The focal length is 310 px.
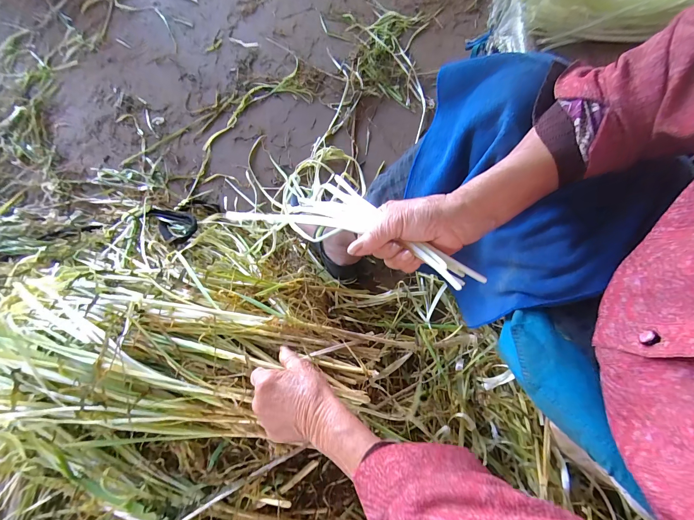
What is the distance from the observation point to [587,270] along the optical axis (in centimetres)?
31.3

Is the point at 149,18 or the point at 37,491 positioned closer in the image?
the point at 37,491

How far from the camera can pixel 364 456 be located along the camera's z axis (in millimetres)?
267

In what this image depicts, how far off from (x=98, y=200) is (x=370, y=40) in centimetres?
79.0

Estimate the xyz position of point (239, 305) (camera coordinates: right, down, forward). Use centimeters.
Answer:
(-15.3, 6.5, 44.2)

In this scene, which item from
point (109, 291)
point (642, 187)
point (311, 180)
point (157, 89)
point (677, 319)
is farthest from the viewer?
point (157, 89)

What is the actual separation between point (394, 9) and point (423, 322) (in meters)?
0.890

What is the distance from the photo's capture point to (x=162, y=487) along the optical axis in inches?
15.70

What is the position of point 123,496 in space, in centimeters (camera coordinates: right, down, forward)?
(-28.4, 30.1, 39.3)

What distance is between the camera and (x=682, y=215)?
21.9 cm

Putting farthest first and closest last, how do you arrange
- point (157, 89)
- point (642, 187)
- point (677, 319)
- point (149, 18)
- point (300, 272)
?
1. point (149, 18)
2. point (157, 89)
3. point (300, 272)
4. point (642, 187)
5. point (677, 319)

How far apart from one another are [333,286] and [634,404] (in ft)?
1.375

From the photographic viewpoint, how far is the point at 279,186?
0.697 metres

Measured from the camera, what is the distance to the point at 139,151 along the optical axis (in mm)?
747

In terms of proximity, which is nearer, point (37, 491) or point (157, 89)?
point (37, 491)

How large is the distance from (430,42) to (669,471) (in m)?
0.972

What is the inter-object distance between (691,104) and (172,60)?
1063 mm

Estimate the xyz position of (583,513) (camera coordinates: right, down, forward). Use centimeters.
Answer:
(30.6, 32.8, 40.0)

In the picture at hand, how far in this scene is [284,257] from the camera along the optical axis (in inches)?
24.29

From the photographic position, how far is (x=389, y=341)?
44.1cm

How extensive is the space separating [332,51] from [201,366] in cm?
84.5

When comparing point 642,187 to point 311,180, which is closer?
point 642,187

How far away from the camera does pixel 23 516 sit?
0.477 meters
